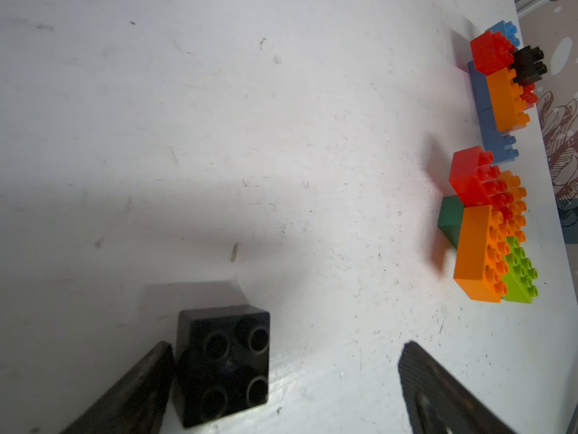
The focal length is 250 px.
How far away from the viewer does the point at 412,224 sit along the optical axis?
8.08 inches

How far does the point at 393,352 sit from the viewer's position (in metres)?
0.174

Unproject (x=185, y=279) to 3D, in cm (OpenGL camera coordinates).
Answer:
(-4.3, -2.4, -10.5)

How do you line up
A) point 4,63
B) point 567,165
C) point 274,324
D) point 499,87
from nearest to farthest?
1. point 4,63
2. point 274,324
3. point 499,87
4. point 567,165

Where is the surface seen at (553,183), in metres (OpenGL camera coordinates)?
(0.573, 0.069, -0.557)

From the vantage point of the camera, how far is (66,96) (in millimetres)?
88

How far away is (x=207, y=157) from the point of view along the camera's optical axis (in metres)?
0.115

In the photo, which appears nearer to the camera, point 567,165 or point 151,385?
point 151,385

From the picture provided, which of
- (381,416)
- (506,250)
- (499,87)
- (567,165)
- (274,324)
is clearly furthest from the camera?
(567,165)

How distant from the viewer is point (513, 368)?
11.22 inches

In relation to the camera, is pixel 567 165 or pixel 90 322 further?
pixel 567 165

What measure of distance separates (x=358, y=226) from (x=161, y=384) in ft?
0.423

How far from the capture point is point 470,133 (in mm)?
301

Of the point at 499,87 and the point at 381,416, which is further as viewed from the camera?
the point at 499,87

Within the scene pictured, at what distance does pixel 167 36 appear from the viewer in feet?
0.363

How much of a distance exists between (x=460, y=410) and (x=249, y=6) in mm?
183

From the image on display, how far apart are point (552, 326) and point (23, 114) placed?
0.595m

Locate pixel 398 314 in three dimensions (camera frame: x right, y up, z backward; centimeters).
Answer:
(7.6, -6.4, -18.1)

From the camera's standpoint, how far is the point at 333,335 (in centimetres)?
14.6

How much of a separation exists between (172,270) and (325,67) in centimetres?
14.9

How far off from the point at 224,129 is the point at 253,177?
0.082ft

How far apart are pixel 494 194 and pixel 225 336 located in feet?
0.747

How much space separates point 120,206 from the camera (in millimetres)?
94
